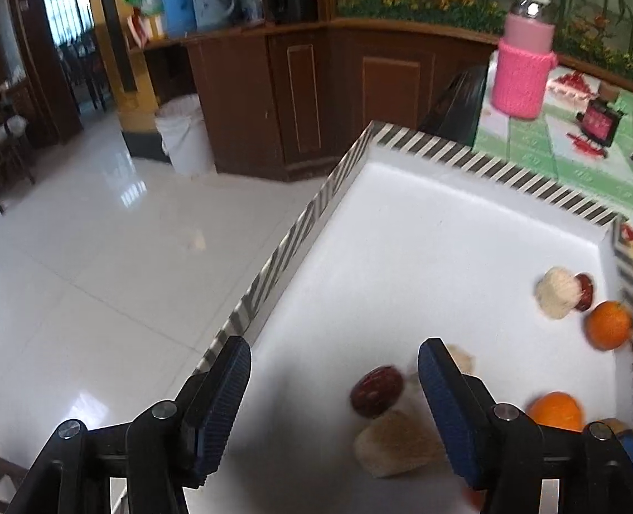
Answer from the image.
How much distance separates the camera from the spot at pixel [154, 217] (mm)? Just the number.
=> 1538
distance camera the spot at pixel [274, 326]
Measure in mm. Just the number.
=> 179
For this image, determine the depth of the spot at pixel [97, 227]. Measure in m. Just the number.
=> 1.536
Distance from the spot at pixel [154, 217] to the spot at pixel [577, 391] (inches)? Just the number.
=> 67.0
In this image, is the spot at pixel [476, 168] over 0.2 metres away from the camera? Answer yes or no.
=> Yes.
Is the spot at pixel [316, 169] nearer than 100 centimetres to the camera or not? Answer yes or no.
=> No.
